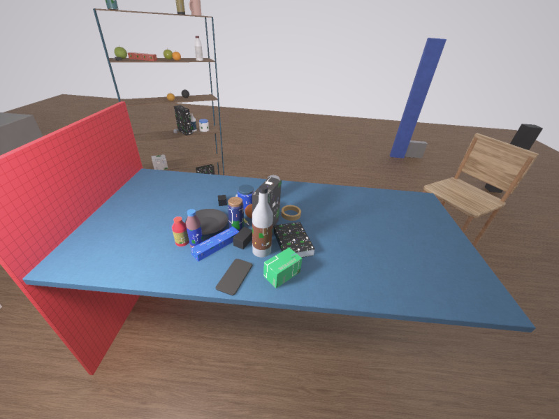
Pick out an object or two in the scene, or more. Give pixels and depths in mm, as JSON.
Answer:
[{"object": "box", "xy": [242, 238], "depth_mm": 1070}, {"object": "phone", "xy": [234, 276], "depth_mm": 957}, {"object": "jar", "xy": [235, 213], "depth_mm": 1102}]

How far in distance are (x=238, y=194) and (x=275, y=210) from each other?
0.732 feet

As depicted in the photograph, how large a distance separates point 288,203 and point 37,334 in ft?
5.102

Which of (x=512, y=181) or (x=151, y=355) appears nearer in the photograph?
(x=151, y=355)

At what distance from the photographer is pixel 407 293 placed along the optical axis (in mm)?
951

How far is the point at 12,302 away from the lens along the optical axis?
1605mm

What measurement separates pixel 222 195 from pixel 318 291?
67.4cm

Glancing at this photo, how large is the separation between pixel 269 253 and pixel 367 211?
594 mm

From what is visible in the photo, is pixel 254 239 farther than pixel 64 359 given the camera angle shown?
No

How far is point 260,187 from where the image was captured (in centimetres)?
90.6

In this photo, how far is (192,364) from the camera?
1381mm

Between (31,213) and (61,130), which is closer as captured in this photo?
(31,213)

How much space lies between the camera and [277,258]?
0.951 m

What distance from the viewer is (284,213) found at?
1.260 metres

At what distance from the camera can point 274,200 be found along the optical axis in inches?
43.44

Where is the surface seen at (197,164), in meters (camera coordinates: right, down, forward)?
(-0.791, -0.434, 2.558)

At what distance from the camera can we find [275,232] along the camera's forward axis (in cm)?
114.7

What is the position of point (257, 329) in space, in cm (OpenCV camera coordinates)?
(-12.9, 70.2, 155.6)
